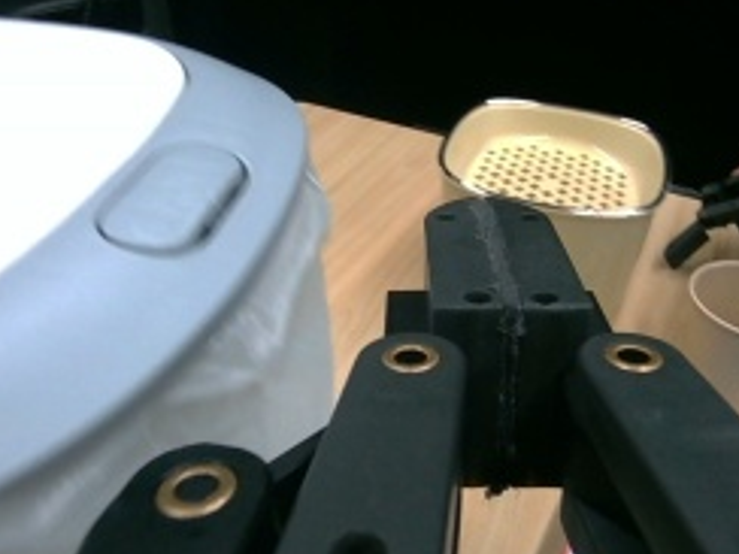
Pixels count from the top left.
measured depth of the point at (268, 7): 149.7 cm
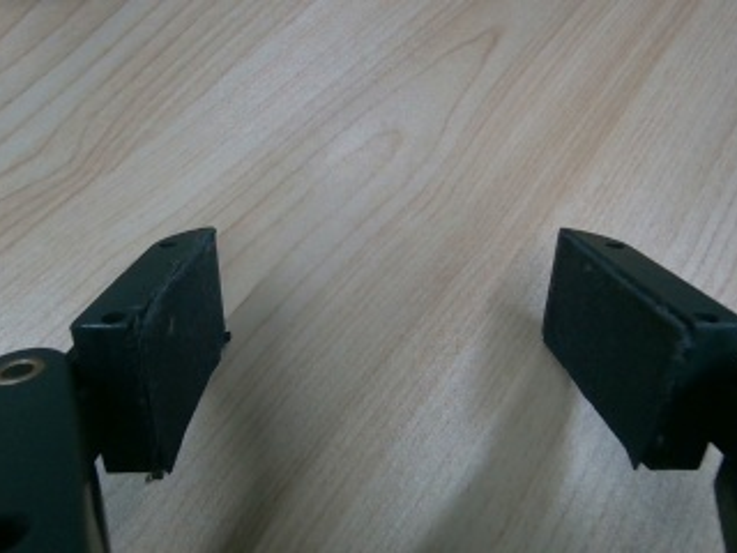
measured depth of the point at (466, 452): 9.5 cm
